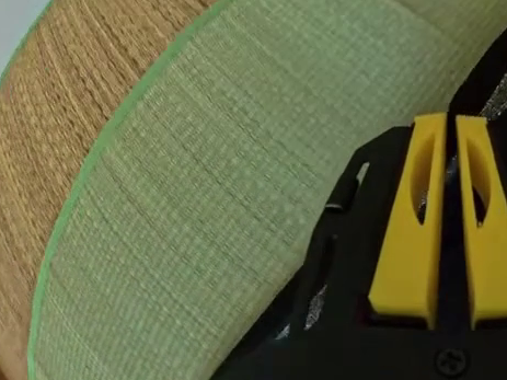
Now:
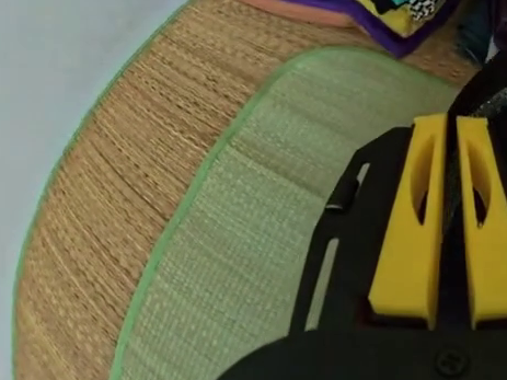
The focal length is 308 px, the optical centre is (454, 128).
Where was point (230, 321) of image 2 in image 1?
[257, 121]
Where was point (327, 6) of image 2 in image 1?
out of view
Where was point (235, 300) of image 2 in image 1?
[272, 96]
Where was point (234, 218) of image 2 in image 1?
[296, 10]
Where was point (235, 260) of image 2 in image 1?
[286, 51]
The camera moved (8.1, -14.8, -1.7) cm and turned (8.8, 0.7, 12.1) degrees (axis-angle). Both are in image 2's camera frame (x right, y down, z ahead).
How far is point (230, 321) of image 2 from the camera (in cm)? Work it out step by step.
Match in image 1: (257, 121)
Lens distortion: too large to triangulate
Estimated depth ≈ 24.8 cm
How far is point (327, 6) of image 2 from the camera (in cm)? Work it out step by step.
Match in image 1: out of view, so can't triangulate
Estimated depth ≈ 41.6 cm
